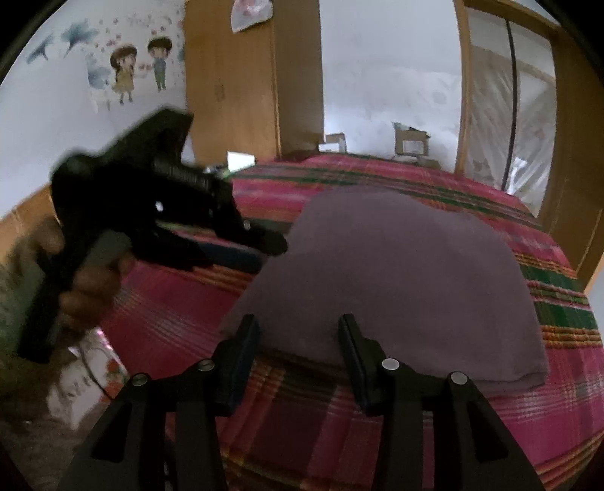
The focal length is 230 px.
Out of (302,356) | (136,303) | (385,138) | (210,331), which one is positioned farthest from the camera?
(385,138)

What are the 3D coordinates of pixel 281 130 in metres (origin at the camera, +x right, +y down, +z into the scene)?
(-0.108, -0.698, 1.126)

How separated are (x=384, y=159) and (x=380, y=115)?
3.117 ft

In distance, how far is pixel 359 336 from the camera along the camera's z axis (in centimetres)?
9.8

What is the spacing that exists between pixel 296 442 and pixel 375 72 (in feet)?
5.610

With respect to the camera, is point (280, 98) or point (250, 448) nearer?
point (250, 448)

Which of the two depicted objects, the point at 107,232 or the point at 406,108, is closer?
the point at 107,232

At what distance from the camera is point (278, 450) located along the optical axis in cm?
9.1

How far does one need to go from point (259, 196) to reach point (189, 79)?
157.6cm

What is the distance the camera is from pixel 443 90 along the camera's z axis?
92.7 centimetres

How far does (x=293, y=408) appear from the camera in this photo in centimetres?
11.1

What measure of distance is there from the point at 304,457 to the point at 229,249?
16.1 centimetres

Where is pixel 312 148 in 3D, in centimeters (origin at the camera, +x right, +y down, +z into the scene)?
(7.4, -75.0, 145.4)

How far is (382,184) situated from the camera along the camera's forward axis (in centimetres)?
41.4

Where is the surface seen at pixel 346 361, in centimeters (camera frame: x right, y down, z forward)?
(2.0, 4.5, 9.5)

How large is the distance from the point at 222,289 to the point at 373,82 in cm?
160.1

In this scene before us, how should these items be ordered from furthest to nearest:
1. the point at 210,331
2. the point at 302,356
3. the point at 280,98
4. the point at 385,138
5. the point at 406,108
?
the point at 385,138
the point at 406,108
the point at 280,98
the point at 210,331
the point at 302,356

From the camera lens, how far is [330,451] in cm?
8.9

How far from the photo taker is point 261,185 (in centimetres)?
42.1

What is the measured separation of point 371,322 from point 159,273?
215 mm

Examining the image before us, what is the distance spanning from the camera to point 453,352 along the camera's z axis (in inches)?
4.14

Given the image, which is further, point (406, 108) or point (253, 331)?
point (406, 108)

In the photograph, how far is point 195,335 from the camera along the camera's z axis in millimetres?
155
